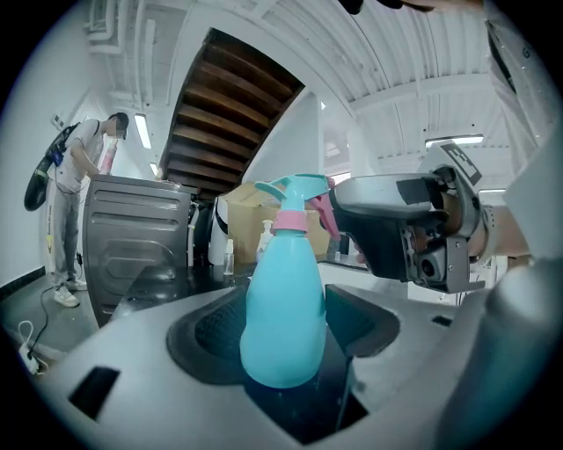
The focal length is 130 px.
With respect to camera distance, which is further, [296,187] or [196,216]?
[196,216]

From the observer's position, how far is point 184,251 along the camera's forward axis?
51.4cm

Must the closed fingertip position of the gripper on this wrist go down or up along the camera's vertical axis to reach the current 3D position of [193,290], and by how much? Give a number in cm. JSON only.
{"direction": "down", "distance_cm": 9.4}

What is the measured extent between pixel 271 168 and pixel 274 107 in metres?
0.808

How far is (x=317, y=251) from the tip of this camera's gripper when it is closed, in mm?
728

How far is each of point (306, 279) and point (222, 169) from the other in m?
2.329

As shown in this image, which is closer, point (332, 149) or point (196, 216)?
point (196, 216)

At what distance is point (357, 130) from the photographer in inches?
65.55

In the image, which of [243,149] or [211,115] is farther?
[243,149]

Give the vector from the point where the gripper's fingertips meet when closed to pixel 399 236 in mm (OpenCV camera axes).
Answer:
(119, -38, 8)

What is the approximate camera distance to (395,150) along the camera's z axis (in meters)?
2.249

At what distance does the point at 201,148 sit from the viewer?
158.5 centimetres

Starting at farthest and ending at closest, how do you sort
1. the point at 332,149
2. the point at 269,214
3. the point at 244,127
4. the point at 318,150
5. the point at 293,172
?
the point at 332,149 → the point at 244,127 → the point at 293,172 → the point at 318,150 → the point at 269,214

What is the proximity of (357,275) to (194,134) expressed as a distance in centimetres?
214.0

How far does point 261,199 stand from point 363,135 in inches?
82.46

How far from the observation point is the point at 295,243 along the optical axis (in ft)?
0.363

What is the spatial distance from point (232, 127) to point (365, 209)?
197.9 cm

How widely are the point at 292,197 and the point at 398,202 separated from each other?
8.4cm

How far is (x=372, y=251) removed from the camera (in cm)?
12.8

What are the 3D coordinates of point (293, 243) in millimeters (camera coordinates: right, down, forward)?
(8, 17, 110)

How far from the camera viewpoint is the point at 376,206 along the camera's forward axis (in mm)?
83

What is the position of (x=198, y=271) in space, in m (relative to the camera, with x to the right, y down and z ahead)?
(-0.258, 0.146, 0.350)

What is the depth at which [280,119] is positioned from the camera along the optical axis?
152.3 centimetres

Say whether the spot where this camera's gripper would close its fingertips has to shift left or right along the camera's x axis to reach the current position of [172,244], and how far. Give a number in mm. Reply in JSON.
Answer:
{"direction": "left", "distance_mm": 494}

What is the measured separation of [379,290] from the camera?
0.305 m

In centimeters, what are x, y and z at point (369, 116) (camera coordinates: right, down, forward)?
(140.5, -174.2, 158.2)

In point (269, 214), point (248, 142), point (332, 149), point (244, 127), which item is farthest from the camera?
point (332, 149)
